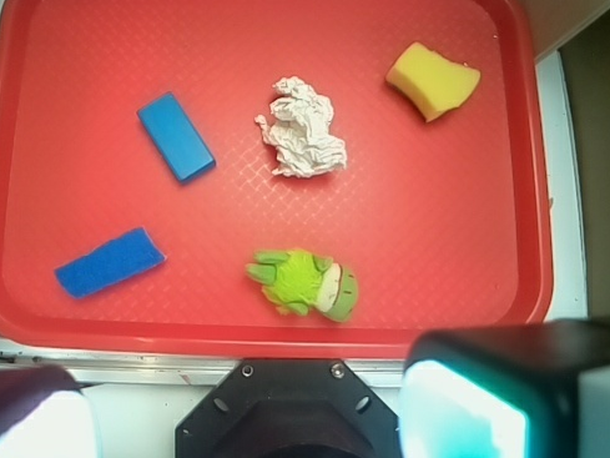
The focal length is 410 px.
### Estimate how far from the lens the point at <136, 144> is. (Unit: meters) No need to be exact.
0.28 meters

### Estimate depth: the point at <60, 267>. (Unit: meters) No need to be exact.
0.26 meters

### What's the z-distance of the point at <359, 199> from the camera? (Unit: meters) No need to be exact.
0.30 meters

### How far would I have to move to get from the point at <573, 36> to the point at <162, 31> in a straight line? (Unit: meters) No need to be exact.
0.30 meters

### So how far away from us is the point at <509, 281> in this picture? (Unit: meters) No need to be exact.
0.30 meters

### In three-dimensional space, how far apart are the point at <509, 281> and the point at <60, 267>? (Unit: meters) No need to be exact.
0.31 meters

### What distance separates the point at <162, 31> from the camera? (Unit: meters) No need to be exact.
0.29 meters

